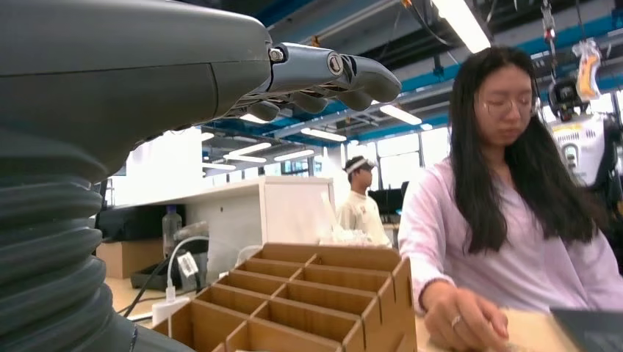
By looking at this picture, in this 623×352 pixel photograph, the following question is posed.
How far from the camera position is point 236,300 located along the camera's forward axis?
306 millimetres

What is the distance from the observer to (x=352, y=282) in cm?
27.9

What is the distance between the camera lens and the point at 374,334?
22.4 centimetres

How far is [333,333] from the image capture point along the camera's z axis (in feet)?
0.758

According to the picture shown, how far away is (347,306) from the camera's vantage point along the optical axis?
9.95 inches
